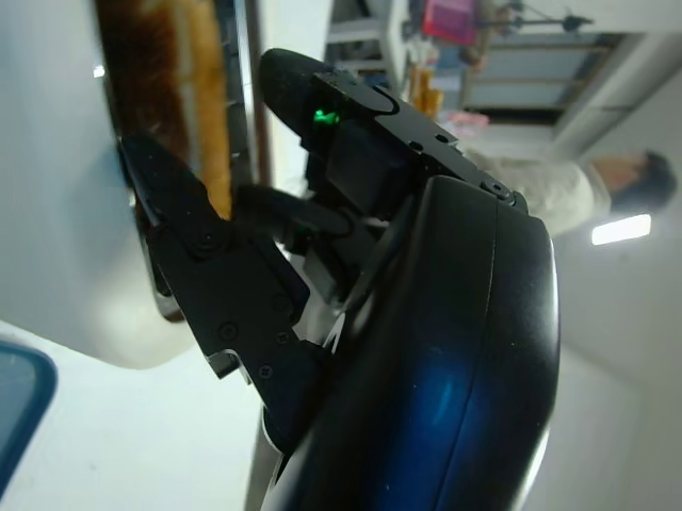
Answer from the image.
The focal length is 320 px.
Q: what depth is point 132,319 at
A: 0.107 m.
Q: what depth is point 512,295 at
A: 0.062 m.
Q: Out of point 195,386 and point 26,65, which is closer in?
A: Point 26,65.
